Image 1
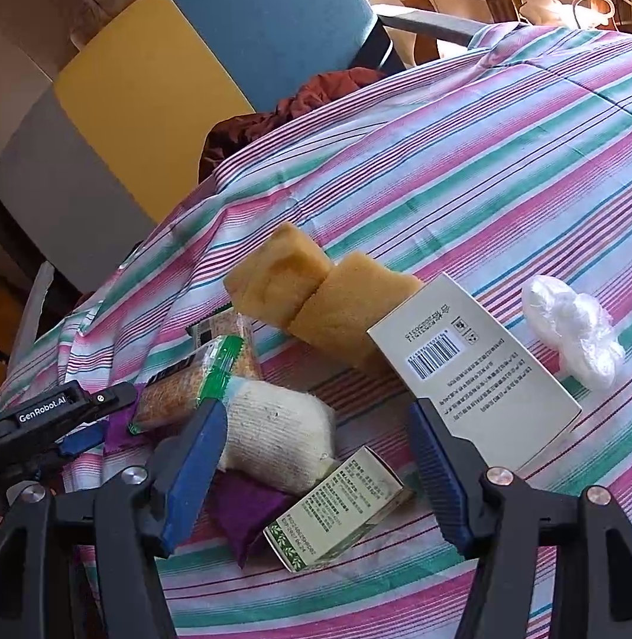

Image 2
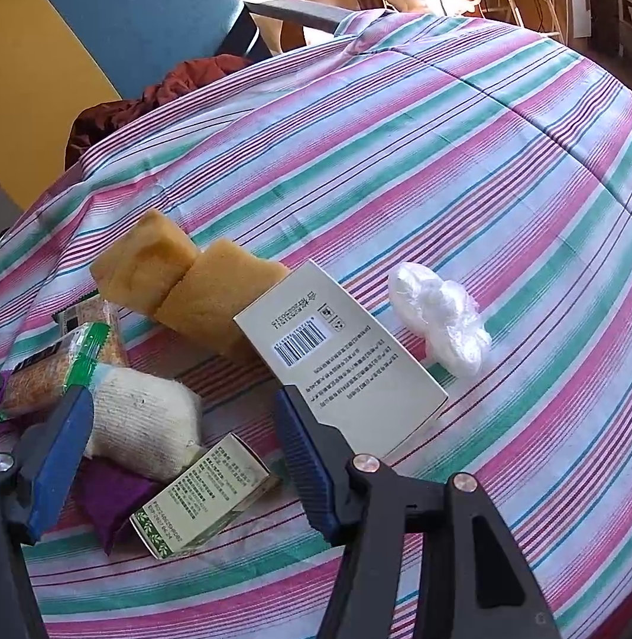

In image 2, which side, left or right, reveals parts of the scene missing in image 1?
right
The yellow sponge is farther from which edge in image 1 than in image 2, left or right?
left
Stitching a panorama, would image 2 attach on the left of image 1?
no
